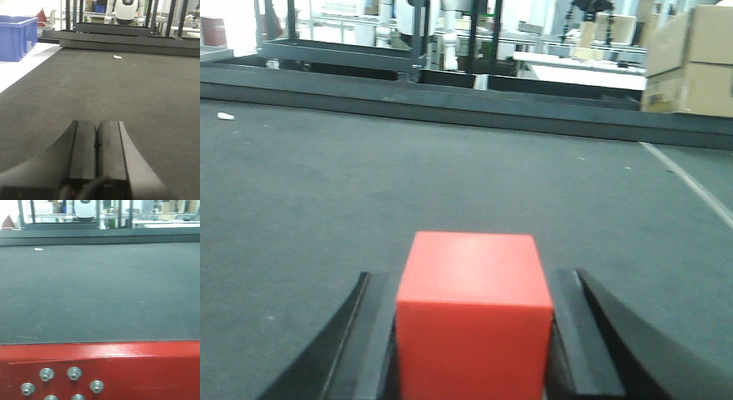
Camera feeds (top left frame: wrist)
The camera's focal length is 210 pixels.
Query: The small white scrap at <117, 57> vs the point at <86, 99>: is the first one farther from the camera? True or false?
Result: true
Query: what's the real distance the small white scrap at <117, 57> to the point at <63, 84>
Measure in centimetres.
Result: The distance from the small white scrap at <117, 57> to the point at <63, 84> is 38.8 centimetres.
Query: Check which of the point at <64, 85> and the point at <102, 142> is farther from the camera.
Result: Of the point at <64, 85> and the point at <102, 142>, the more remote from the camera is the point at <64, 85>.
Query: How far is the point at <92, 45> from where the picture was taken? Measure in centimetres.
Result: The range from the camera to the point at <92, 45> is 103.1 centimetres.
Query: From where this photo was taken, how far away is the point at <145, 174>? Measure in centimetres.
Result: From the lens, the point at <145, 174> is about 7.8 centimetres away.
